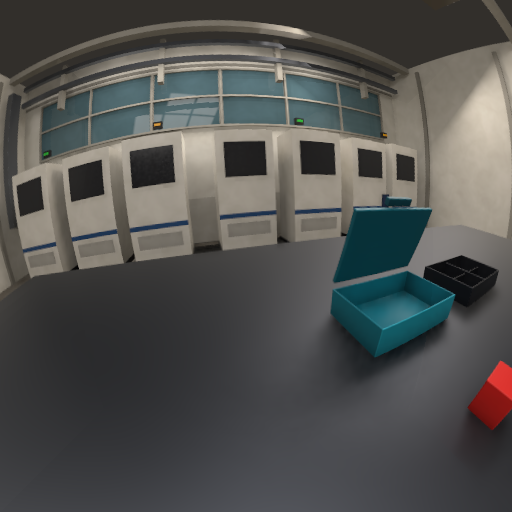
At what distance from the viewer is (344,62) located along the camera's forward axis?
3400 millimetres

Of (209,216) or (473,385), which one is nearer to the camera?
(473,385)

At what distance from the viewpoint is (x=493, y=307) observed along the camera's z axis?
285 millimetres

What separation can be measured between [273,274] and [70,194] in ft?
11.552

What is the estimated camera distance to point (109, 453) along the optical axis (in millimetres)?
130

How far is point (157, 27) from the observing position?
2.091 metres

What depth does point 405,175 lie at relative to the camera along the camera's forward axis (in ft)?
11.801

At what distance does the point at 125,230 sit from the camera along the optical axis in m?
3.208

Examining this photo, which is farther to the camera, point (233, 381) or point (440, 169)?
point (440, 169)

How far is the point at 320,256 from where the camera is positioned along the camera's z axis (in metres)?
0.676

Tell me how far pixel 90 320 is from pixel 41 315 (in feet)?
0.603

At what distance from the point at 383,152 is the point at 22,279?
24.320 ft

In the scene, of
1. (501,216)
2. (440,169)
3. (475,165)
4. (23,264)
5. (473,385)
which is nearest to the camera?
(473,385)

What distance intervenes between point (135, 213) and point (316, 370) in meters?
3.107

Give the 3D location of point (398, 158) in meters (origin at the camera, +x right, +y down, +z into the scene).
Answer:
(2.736, -1.872, 3.451)

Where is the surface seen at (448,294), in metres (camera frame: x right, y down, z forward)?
(0.348, 0.070, 0.299)

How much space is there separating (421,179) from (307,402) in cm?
590.0

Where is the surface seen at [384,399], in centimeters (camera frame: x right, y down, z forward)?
(14.7, 16.4, 19.2)

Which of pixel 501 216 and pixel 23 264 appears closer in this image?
pixel 501 216

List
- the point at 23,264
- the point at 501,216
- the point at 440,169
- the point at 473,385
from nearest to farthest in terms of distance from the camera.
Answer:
1. the point at 473,385
2. the point at 501,216
3. the point at 23,264
4. the point at 440,169

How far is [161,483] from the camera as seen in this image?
0.114 metres

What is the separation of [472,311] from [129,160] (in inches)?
132.73

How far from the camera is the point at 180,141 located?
2.611 metres
